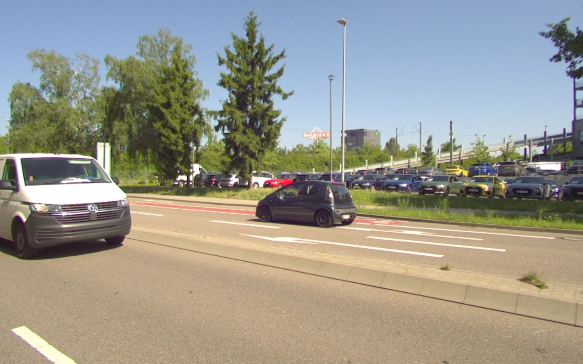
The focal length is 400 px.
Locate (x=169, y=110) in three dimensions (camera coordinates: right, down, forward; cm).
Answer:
(-1037, -593, 3322)

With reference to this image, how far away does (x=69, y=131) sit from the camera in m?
52.0

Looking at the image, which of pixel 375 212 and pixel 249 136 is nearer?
pixel 375 212

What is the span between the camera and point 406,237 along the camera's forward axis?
10270mm

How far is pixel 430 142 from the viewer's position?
53.4 m

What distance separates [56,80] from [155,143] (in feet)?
82.8

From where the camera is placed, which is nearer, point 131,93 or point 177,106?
point 177,106

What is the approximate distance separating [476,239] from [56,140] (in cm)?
5287

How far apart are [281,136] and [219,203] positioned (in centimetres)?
770

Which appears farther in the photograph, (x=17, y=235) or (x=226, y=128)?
(x=226, y=128)

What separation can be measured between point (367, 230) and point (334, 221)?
1010 mm

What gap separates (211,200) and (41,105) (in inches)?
1403

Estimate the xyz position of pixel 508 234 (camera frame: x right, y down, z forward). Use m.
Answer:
(6.11, 1.44, 11.31)

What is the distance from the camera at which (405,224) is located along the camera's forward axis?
549 inches

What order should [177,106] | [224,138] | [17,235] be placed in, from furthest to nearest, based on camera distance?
[177,106], [224,138], [17,235]

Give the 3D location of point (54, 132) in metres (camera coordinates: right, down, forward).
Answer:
(-29.89, -6.04, 49.15)

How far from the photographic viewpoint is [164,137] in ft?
111

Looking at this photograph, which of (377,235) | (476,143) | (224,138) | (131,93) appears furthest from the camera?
(476,143)

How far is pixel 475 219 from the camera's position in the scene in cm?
1389

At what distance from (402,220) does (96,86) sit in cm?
5291

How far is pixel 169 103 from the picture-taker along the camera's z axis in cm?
3327

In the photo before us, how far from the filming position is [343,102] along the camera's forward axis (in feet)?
72.9

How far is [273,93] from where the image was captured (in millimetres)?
29501
